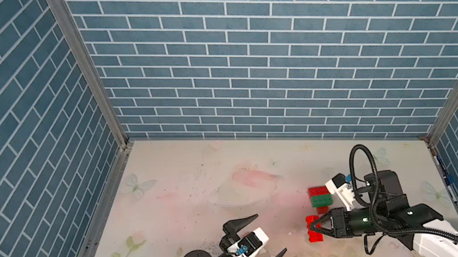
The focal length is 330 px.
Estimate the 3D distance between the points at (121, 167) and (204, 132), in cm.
32.5
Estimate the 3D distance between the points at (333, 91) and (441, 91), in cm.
37.0
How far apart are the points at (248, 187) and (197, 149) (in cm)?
27.2
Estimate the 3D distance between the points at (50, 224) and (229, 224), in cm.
52.8
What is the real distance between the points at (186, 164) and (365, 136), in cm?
69.0
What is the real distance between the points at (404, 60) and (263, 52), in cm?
44.2
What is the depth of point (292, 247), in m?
0.97
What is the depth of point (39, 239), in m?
0.81
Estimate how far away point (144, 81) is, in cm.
106.8
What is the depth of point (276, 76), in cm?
105.3
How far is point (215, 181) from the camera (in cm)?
112.1
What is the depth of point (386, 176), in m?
0.65
